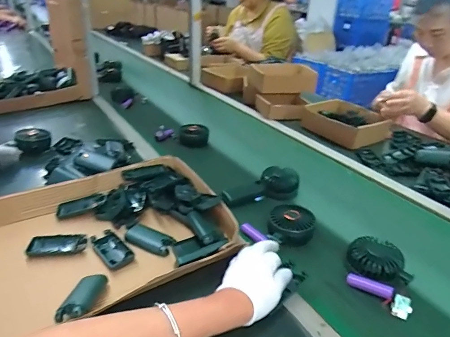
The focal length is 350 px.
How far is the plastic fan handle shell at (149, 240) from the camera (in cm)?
61.3
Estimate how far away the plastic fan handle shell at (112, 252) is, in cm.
59.8
